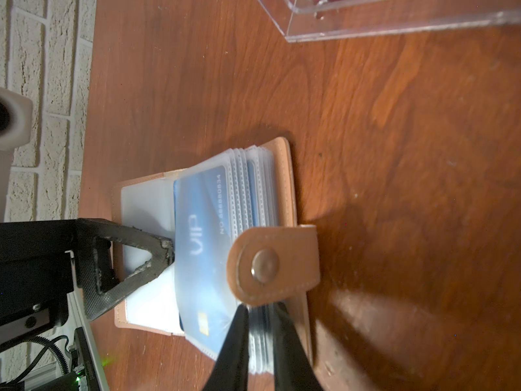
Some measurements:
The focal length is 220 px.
What distance is the plastic sleeves @ (248,182) from the robot's fingertips? Round it.
Answer: Approximately 6 cm
